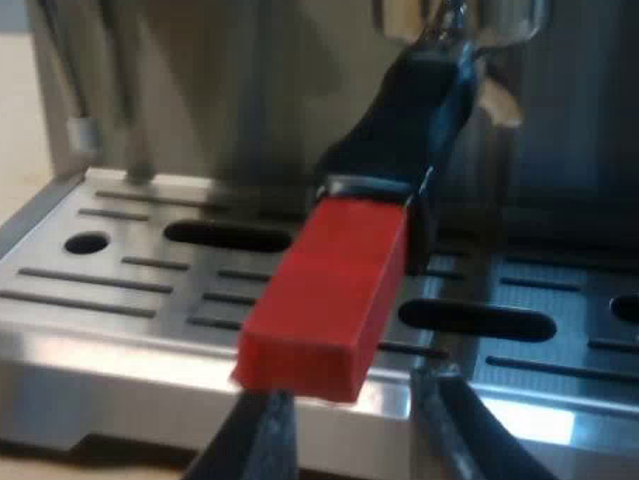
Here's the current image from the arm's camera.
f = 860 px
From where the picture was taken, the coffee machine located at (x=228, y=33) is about 36 cm away.
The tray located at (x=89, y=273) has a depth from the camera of 35 cm.
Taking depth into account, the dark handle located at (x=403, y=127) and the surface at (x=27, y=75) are 55 cm apart.
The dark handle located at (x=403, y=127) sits 20 cm from the camera.
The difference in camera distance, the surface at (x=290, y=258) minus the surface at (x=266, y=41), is -19 cm.
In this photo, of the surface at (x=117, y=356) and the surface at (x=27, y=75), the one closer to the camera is the surface at (x=117, y=356).
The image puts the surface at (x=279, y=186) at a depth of 39 cm.
